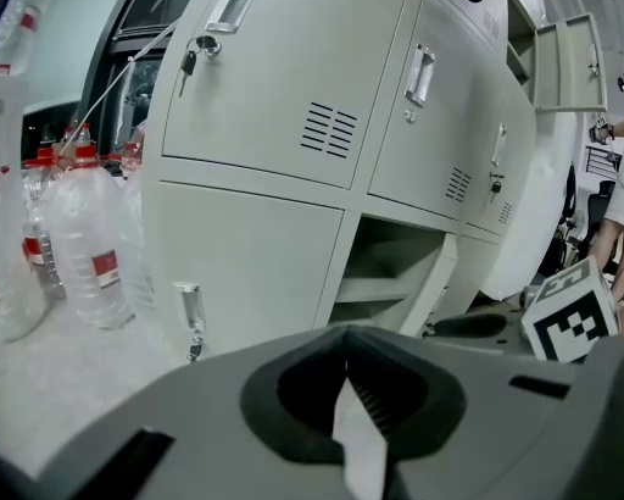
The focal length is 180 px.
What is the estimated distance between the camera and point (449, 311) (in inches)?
19.17

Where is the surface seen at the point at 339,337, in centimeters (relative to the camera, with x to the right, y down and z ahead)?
(1.4, 4.8, 9.6)

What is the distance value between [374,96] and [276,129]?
14.6 cm

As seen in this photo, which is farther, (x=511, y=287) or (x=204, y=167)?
(x=511, y=287)

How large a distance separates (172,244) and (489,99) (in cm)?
65.7

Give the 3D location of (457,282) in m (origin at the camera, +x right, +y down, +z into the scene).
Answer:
(0.416, 0.101, 0.430)

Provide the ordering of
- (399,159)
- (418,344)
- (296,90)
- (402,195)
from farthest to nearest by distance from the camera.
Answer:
(402,195) > (399,159) > (296,90) > (418,344)

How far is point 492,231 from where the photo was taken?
1.242 ft

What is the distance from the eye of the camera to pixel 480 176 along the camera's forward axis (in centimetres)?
28.9

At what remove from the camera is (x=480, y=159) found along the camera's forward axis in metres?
0.27

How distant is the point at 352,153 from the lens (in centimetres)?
23.2

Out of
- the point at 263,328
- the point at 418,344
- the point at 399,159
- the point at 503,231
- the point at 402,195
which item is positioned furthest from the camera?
the point at 503,231

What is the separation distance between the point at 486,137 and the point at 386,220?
316 millimetres

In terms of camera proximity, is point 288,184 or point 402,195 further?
point 402,195

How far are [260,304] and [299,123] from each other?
0.28m

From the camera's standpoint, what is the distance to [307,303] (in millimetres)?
332

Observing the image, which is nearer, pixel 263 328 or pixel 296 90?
pixel 296 90

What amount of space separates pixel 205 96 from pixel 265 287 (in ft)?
0.91

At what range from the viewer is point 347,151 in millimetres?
230

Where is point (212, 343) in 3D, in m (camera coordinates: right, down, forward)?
(-0.198, 0.182, 0.331)

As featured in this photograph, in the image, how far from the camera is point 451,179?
27.9 cm

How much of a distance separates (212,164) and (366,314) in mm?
646

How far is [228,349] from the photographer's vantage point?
1.135ft
